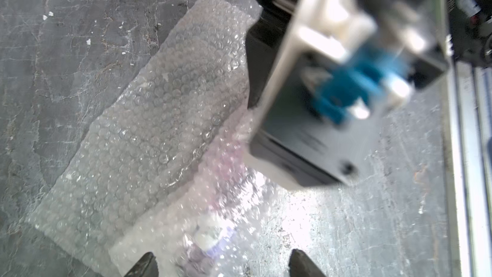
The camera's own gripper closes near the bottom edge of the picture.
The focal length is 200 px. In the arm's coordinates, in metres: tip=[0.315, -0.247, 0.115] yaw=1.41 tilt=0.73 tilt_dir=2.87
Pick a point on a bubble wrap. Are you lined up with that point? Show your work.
Bubble wrap: pixel (133, 166)
Going straight down, the gripper lands at: (213, 239)
Offset right in the image ≈ -0.079 m
Offset up in the image ≈ 0.064 m
Image right, in the arm's axes = (cos(yaw), sin(yaw)) = (cos(1.41), sin(1.41)) = (0.160, 0.987)
Image up, in the arm's axes = (-sin(yaw), cos(yaw)) = (-0.987, 0.160)
Move = offset right × image right + offset up × image up = -0.079 × (0.160, 0.987) + 0.064 × (-0.987, 0.160) = (-0.076, -0.068) m
New position = tip + move = (0.315, -0.247) + (-0.076, -0.068) = (0.239, -0.315) m
Distance to move = √((-0.076)² + (-0.068)²) = 0.102 m
Lined up (within 0.02 m)? 0.102 ≥ 0.02, so no
